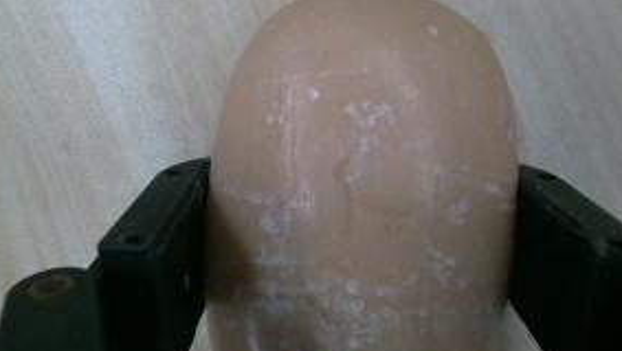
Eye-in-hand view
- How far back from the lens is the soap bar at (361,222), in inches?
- about 2.8 in
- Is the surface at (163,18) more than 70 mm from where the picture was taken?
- yep
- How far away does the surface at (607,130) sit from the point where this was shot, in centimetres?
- about 10.5 cm
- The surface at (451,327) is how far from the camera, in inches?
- about 3.0 in
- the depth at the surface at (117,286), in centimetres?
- about 6.6 cm
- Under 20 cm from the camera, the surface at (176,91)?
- yep
